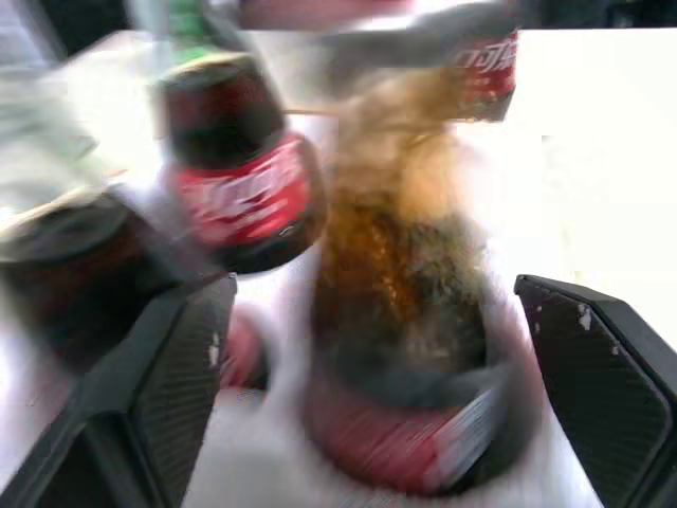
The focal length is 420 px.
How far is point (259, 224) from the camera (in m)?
0.170
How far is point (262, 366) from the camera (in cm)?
12.1
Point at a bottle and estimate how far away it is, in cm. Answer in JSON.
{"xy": [245, 182], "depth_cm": 15.9}
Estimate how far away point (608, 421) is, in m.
0.069
